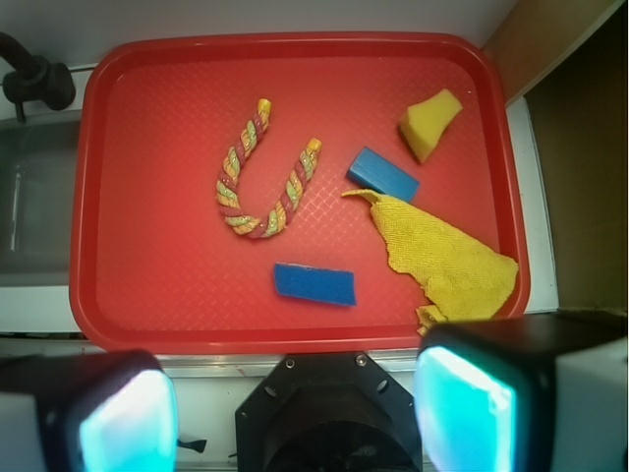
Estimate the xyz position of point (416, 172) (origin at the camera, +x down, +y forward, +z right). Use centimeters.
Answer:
(-6.4, 30.3, 11.0)

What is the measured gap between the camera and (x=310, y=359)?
0.885 ft

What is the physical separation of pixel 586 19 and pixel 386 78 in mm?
167

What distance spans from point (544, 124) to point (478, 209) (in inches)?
4.41

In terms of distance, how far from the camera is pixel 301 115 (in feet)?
1.015

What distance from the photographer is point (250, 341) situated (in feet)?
0.892

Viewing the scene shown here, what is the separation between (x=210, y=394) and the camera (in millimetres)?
284

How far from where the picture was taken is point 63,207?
0.311m

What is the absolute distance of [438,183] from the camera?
302mm

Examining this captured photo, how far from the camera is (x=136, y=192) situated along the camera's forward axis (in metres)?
0.303

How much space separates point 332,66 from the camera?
315 mm

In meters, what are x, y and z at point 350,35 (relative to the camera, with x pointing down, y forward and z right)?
(-0.201, 0.308, 0.050)

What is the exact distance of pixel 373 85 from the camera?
31.3cm

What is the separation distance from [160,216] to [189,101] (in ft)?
0.381

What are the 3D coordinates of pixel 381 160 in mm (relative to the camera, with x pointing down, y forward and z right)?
(-72, 290, 75)

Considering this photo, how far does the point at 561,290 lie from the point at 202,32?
1.415ft

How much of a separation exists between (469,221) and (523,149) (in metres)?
0.100

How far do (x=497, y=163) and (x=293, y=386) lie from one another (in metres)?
0.275
